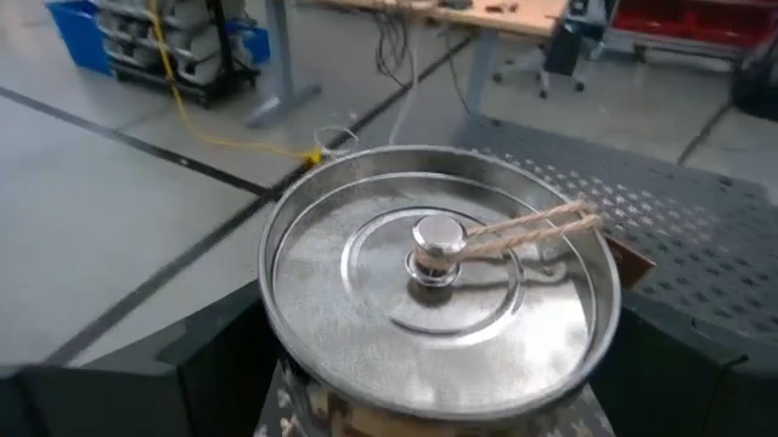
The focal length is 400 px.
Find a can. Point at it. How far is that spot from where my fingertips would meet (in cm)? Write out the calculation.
Where the fingertips would meet: pixel (428, 291), depth ≈ 11.0 cm
Can: pixel (450, 351), depth ≈ 7.3 cm
Forward = object depth - fingertip depth = 7.3 - 11.0 = -3.7 cm
Right of the fingertips ≈ 0.1 cm
Down from the fingertips ≈ 0.5 cm
Distance = sqrt(forward^2 + right^2 + down^2) = sqrt((-3.7)^2 + 0.1^2 + 0.5^2) = 3.7 cm
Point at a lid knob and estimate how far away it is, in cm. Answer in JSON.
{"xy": [439, 232], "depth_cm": 8.6}
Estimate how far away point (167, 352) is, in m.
0.062
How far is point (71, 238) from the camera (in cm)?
162.5
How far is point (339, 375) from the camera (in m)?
0.066
